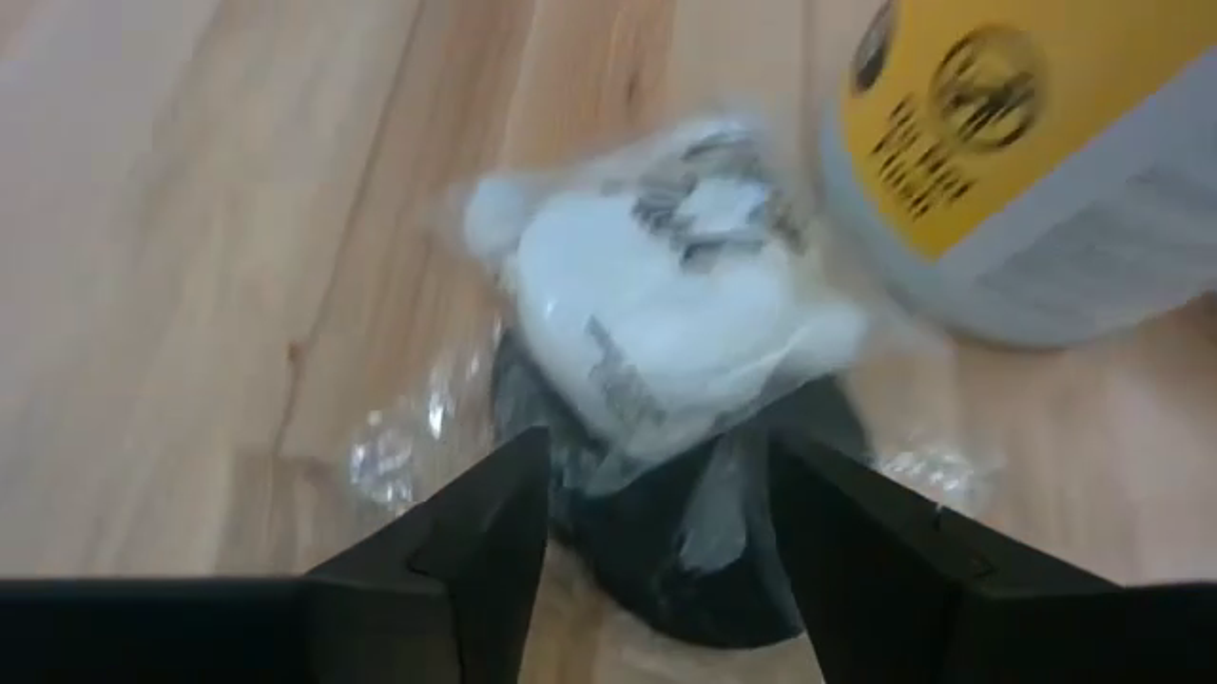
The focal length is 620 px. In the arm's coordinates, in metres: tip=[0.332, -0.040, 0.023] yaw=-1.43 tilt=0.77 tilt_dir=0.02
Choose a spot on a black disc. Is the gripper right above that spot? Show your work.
Black disc: at (685, 542)
Spot straight below the gripper: (659, 467)
Gap right in the picture ≈ 0.006 m
Gap up in the picture ≈ -0.012 m
Picture right, in the arm's axes = (cos(yaw), sin(yaw)) = (cos(-1.43), sin(-1.43)) = (0.140, -0.990)
Picture up, in the arm's axes = (-sin(yaw), cos(yaw)) = (0.990, 0.140)
Move = gap right * picture right + gap up * picture up = 0.006 * (0.140, -0.990) + (-0.012) * (0.990, 0.140) = (-0.011, -0.008) m
Goal = tip + move = (0.332, -0.040) + (-0.011, -0.008) = (0.321, -0.048) m
Distance to move = sqrt((-0.011)^2 + (-0.008)^2) = 0.014 m
Lined up (within 0.02 m)? 0.014 < 0.02, so yes
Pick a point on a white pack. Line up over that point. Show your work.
White pack: at (656, 323)
Spot straight below the gripper: (659, 467)
Gap right in the picture ≈ -0.001 m
Gap up in the picture ≈ 0.026 m
Picture right, in the arm's axes = (cos(yaw), sin(yaw)) = (cos(-1.43), sin(-1.43)) = (0.140, -0.990)
Picture up, in the arm's axes = (-sin(yaw), cos(yaw)) = (0.990, 0.140)
Move = gap right * picture right + gap up * picture up = -0.001 * (0.140, -0.990) + 0.026 * (0.990, 0.140) = (0.026, 0.005) m
Goal = tip + move = (0.332, -0.040) + (0.026, 0.005) = (0.358, -0.035) m
Distance to move = sqrt(0.026^2 + 0.005^2) = 0.026 m
Lined up already (within 0.02 m)? 0.026 >= 0.02, so no
